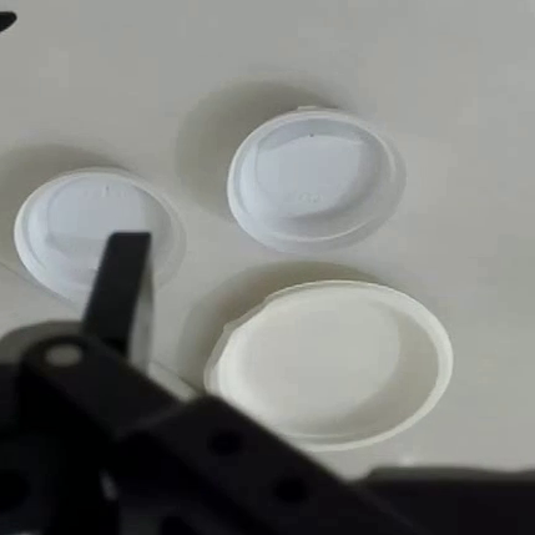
The lid seen at (314, 168) is roughly 0.093 meters across.
The distance from the camera to the lid seen at (314, 168) is 0.483 meters.
